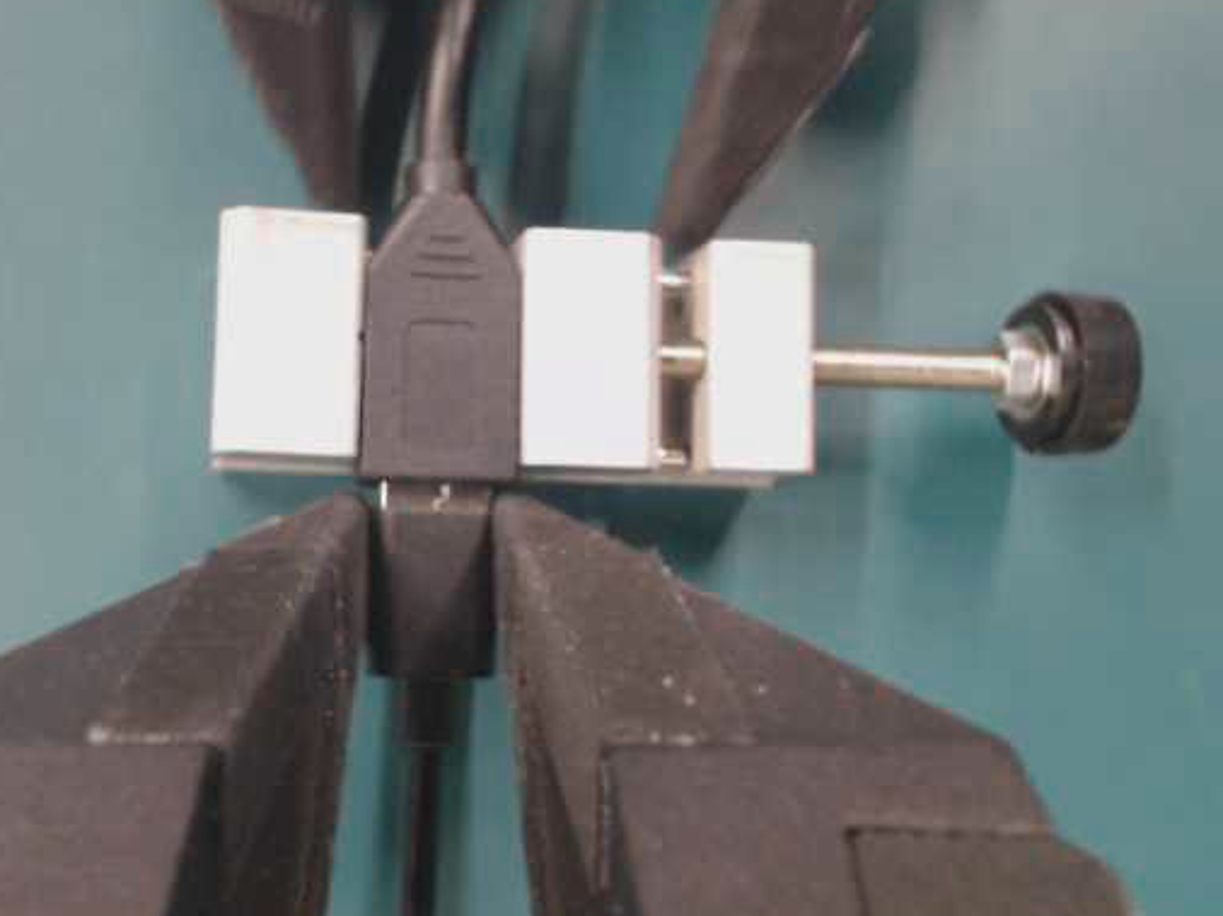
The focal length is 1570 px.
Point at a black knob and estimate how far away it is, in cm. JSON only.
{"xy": [1086, 412], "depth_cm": 18.4}
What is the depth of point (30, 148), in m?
0.19
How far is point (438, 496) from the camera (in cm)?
17.9
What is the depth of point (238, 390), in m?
0.17
